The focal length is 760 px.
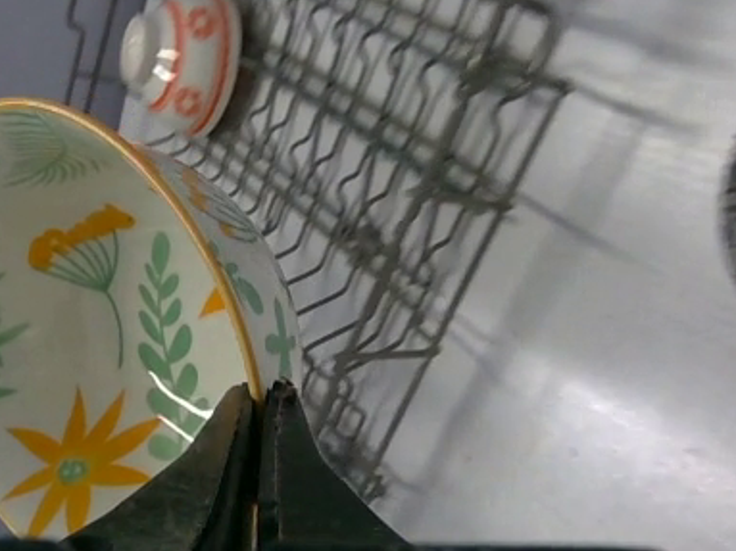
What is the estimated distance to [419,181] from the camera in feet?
1.446

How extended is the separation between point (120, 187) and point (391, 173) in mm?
286

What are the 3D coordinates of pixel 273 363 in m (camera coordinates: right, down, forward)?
(-0.019, 0.017, 0.146)

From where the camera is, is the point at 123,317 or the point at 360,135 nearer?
the point at 123,317

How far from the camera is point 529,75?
1.280ft

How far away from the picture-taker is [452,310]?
42.2 centimetres

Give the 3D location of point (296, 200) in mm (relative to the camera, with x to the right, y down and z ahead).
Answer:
(-50, -52, 521)

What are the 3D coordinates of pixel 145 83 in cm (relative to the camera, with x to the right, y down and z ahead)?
(-16.8, -14.4, 55.6)

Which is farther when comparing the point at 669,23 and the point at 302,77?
the point at 302,77

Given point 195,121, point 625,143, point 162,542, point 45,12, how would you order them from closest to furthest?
point 162,542 → point 625,143 → point 195,121 → point 45,12

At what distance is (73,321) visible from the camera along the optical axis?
7.99 inches

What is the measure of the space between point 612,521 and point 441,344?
12.8 cm

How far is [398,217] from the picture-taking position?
1.492 ft

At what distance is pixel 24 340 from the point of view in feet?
0.654

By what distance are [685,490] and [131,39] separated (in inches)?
18.66

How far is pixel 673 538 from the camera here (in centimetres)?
33.1

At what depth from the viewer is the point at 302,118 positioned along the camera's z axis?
1.712 feet

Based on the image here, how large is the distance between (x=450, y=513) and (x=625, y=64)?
0.806 feet

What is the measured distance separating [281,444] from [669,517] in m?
0.279

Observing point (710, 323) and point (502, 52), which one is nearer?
point (710, 323)

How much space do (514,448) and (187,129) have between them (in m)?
0.343

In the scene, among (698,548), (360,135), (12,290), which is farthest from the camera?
(360,135)

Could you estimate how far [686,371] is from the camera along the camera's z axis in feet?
1.085
